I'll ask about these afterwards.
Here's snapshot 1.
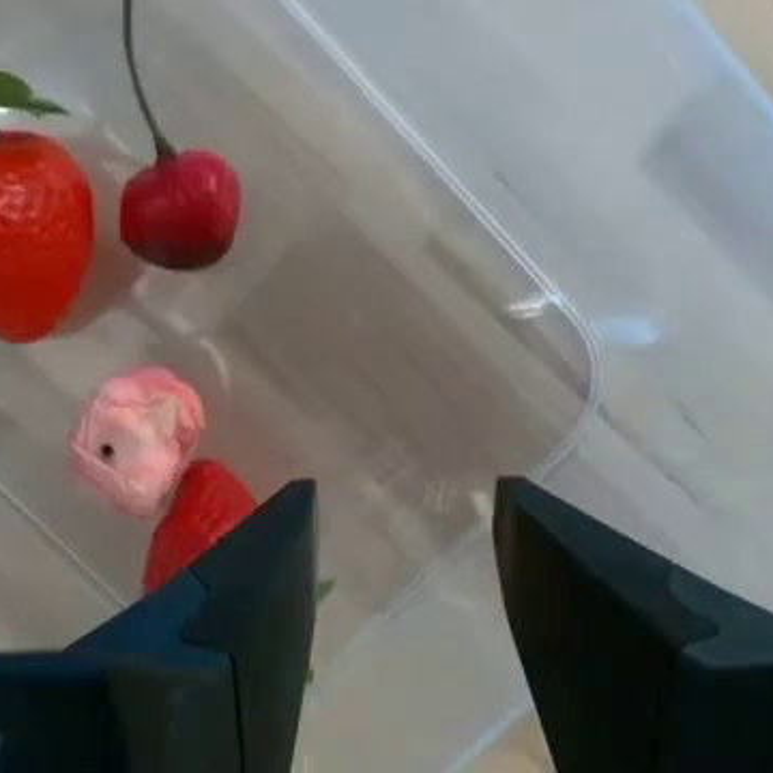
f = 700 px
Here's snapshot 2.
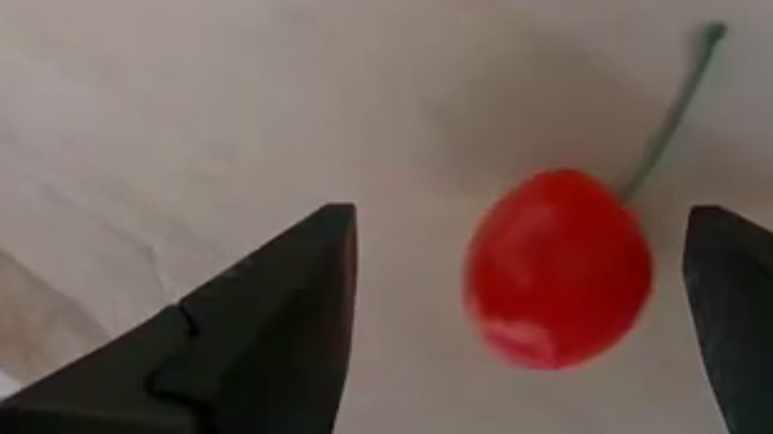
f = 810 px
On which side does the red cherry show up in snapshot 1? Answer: left
